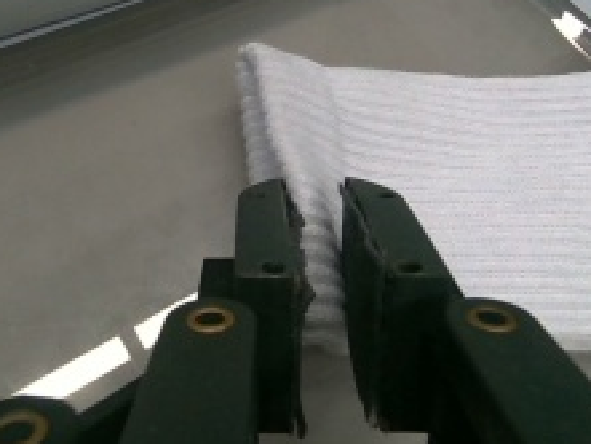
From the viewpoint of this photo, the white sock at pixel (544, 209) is 12 centimeters away.
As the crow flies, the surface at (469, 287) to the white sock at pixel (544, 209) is 3 centimeters.
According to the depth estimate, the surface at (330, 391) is 11 centimeters from the camera.
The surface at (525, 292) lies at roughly 11 centimeters from the camera.
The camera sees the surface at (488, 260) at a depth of 11 centimeters.
